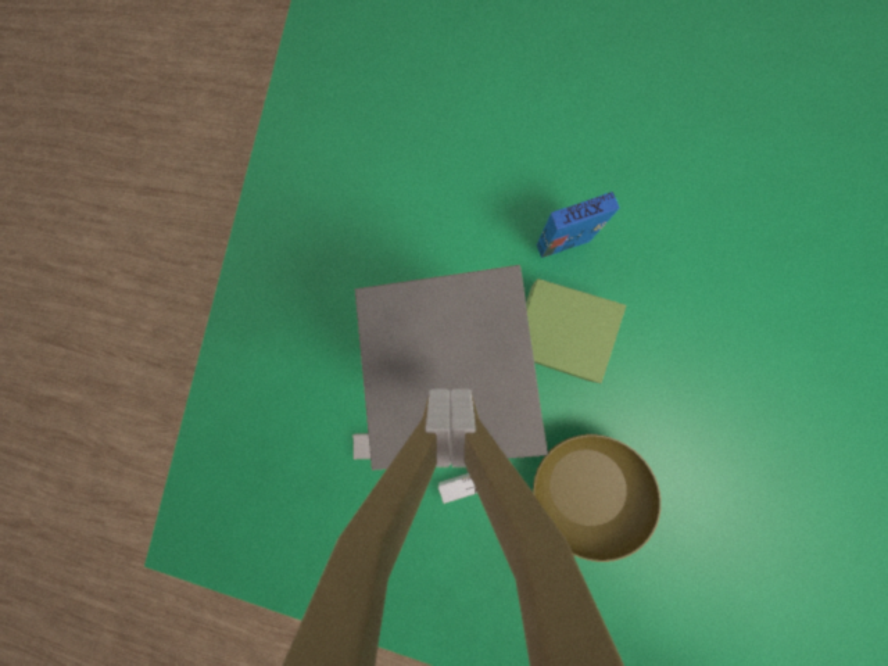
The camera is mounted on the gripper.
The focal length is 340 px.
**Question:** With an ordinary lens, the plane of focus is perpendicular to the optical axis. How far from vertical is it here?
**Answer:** Approximately 82 degrees

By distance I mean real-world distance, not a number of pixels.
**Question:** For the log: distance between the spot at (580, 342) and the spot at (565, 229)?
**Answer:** Approximately 120 millimetres

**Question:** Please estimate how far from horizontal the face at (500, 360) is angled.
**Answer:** Approximately 0 degrees

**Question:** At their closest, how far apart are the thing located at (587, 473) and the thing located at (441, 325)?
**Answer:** Approximately 62 millimetres

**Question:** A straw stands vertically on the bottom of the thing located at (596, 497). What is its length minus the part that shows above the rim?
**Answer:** Approximately 29 millimetres

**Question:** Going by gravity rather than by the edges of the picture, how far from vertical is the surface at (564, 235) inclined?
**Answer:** Approximately 0 degrees

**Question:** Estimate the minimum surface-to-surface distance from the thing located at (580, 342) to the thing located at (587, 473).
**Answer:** Approximately 56 millimetres

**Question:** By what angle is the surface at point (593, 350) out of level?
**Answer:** Approximately 0 degrees

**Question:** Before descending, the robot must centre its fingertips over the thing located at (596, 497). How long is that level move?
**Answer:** Approximately 183 millimetres

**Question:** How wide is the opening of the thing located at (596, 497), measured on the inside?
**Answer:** Approximately 128 millimetres

